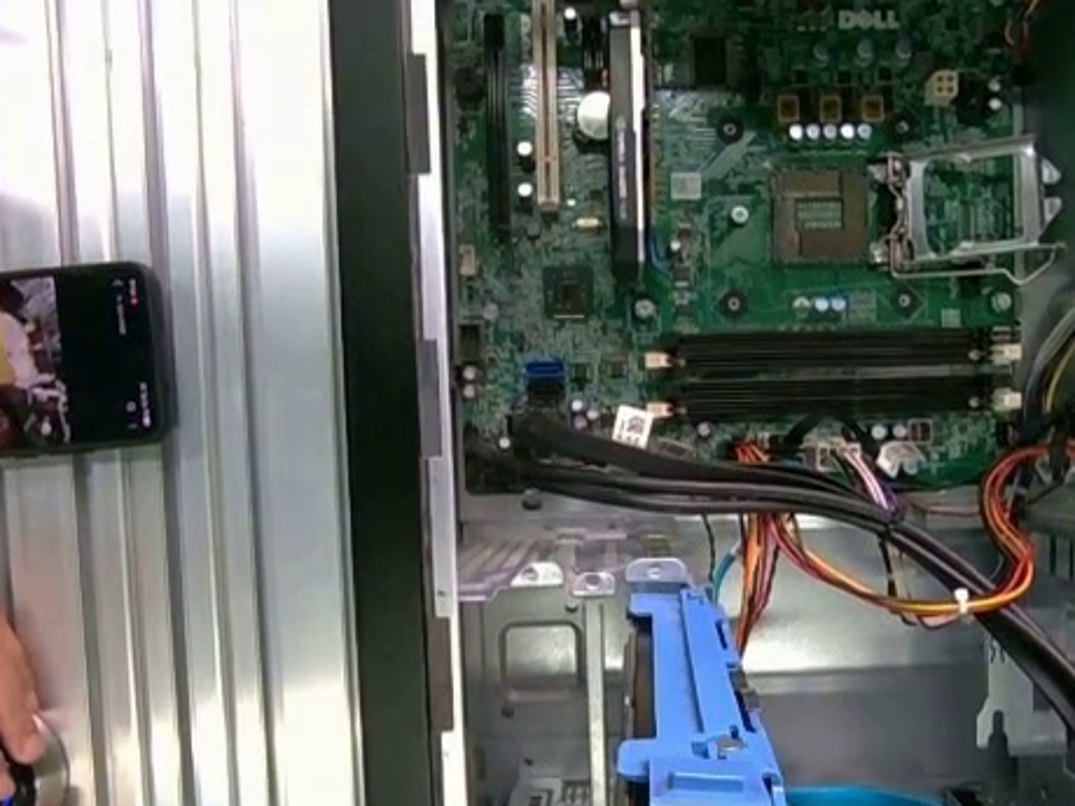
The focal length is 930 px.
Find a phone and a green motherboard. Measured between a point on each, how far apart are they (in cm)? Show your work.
Phone: at (40, 360), depth ≈ 40.0 cm
Green motherboard: at (798, 64), depth ≈ 39.8 cm
Offset across the image ≈ 35.4 cm
Depth offset = 40.0 − 39.8 = 0.2 cm
Distance = √(offset across the image² + depth offset²) = √(35.4² + 0.2²) = 35.4 cm
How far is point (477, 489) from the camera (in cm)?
40.3
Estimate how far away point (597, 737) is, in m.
0.276
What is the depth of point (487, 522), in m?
0.412
